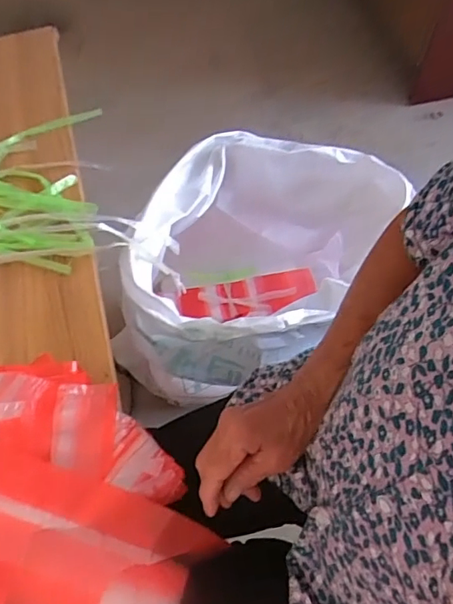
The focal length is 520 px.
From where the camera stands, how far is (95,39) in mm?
1299

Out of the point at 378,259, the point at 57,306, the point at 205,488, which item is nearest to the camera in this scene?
the point at 205,488

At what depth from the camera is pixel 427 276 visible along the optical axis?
1.141 ft

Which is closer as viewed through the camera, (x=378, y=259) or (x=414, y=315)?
(x=414, y=315)

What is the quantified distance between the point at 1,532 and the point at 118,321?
562 millimetres

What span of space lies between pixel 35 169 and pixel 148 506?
15.94 inches

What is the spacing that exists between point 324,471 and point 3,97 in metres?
0.713

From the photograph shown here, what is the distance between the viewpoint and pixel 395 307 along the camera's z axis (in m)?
0.375

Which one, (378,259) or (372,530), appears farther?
(378,259)

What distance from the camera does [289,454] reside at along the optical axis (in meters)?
0.426

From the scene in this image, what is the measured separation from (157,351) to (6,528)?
0.287 metres

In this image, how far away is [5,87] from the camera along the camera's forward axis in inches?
30.21

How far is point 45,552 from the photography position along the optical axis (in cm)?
38.0

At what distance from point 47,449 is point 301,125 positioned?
0.893 m

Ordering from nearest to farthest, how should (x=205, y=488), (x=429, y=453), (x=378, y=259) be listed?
(x=429, y=453), (x=205, y=488), (x=378, y=259)

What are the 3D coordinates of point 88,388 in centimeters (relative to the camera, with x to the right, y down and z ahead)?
(-12.3, 7.6, 45.9)

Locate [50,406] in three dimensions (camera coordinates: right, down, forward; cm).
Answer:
(-15.4, 9.1, 45.0)

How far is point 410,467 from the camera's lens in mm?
314

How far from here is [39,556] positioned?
37.8 centimetres

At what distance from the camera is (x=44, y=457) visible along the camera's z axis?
41.7cm

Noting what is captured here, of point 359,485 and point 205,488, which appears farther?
point 205,488

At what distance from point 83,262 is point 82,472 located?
0.228m

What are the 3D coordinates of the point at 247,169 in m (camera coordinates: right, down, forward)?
(0.029, -0.183, 0.723)
